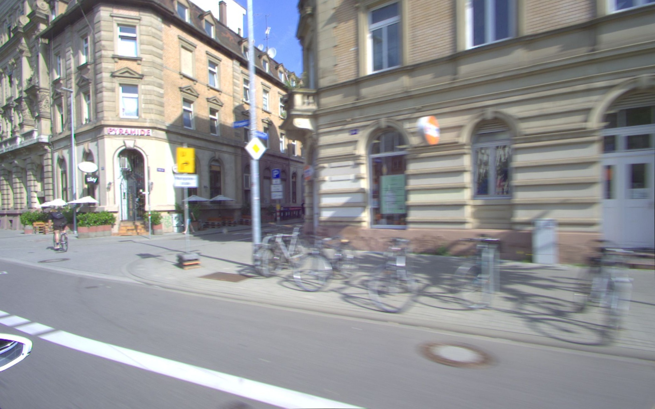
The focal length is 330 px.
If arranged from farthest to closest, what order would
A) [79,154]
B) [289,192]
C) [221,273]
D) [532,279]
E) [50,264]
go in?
[289,192] > [79,154] > [50,264] > [221,273] > [532,279]

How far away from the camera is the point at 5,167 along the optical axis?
2975 cm

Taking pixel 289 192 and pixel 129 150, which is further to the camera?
pixel 289 192

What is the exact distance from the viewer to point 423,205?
9.60 metres

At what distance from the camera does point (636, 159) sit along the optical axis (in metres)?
7.48

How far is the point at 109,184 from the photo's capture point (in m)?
19.6

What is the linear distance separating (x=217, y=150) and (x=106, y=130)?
730cm

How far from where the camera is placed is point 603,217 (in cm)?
781

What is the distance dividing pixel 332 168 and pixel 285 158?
77.9 ft

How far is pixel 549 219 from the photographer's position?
26.1 feet

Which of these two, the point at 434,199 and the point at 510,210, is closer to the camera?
the point at 510,210

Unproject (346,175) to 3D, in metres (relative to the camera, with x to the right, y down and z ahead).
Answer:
(0.62, -1.11, 11.01)

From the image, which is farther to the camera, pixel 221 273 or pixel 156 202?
pixel 156 202

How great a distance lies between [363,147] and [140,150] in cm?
1568

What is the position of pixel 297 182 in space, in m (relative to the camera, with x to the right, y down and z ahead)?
(-3.30, -2.98, 36.87)

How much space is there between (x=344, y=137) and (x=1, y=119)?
122ft

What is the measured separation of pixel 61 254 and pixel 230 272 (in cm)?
782

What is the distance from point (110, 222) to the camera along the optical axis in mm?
19382

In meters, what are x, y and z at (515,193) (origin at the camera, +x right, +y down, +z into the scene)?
(4.77, -0.43, 8.53)

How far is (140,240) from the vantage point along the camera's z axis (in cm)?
1652

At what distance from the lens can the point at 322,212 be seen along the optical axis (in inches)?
455

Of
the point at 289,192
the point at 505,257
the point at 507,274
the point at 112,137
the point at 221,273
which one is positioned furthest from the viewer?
the point at 289,192

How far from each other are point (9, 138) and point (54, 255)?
27.8m
